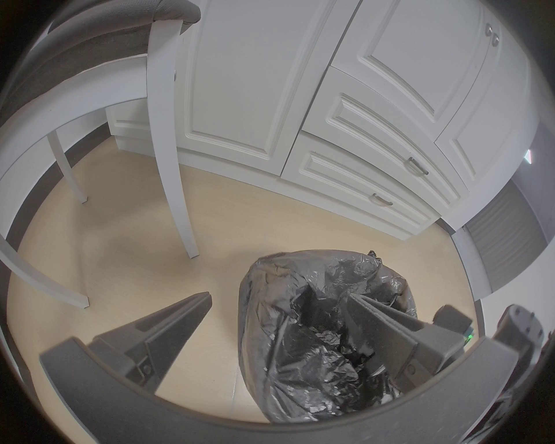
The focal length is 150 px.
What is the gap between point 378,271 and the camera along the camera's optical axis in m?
0.166

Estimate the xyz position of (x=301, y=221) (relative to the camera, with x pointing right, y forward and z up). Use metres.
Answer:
(0.088, 0.539, 0.004)

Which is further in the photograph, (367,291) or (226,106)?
(226,106)

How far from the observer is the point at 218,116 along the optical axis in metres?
0.367

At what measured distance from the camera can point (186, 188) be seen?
1.525ft

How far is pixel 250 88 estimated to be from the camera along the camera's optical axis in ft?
0.991

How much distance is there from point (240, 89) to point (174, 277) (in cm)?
50.2

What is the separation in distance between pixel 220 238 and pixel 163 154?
0.300 meters

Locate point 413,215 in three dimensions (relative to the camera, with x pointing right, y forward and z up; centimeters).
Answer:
(62.5, 53.7, 3.3)

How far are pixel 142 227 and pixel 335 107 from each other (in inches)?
24.04

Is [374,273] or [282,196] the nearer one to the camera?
[374,273]

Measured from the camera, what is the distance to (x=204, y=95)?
31.6 centimetres

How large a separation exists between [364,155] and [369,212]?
0.279m

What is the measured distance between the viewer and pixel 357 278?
167 millimetres

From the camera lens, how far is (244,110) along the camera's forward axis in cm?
34.9

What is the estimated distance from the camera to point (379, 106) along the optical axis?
27.4 cm

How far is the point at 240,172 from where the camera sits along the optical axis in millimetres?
527

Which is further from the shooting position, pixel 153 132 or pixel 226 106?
pixel 226 106

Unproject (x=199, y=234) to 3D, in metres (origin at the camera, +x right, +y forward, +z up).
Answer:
(-0.219, 0.391, -0.033)

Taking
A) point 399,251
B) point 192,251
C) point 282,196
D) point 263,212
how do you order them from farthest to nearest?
point 399,251
point 282,196
point 263,212
point 192,251

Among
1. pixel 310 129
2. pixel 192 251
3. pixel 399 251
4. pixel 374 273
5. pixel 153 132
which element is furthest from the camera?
pixel 399 251

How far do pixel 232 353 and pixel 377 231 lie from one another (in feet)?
2.503

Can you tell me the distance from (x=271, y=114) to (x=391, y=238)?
2.614ft
